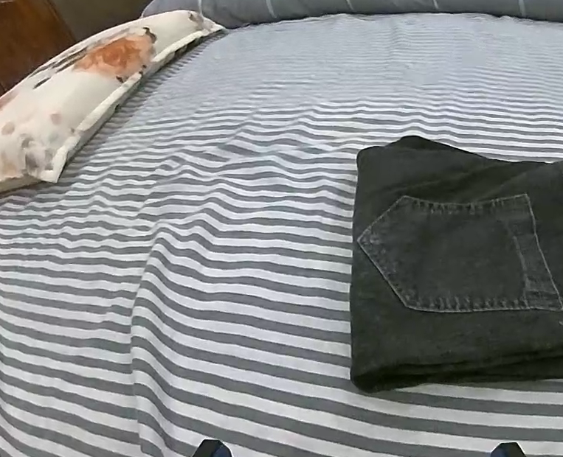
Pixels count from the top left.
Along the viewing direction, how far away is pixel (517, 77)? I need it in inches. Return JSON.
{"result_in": 22.1}
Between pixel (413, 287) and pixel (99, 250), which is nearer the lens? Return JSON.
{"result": "pixel (413, 287)"}
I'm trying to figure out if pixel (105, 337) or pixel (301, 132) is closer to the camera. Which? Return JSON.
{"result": "pixel (105, 337)"}
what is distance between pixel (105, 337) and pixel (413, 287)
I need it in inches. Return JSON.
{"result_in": 9.5}
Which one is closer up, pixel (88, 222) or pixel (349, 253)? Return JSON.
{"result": "pixel (349, 253)"}
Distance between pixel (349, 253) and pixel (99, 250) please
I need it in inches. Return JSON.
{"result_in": 9.9}
